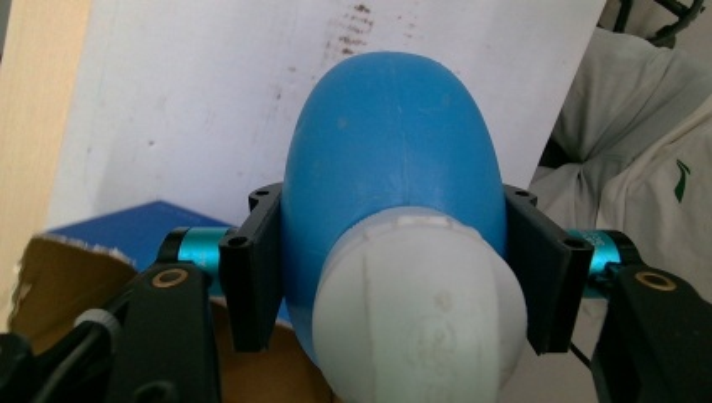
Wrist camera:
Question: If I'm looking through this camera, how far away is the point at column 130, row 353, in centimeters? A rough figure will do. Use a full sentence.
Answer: The depth of the point at column 130, row 353 is 5cm.

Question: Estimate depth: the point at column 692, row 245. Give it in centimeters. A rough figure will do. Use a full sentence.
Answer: From the lens, the point at column 692, row 245 is about 45cm away.

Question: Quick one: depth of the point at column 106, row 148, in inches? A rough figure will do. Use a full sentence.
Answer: The distance between the lens and the point at column 106, row 148 is 16in.

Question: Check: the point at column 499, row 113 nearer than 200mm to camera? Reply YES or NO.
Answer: NO.

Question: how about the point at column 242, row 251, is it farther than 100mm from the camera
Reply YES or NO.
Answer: NO.

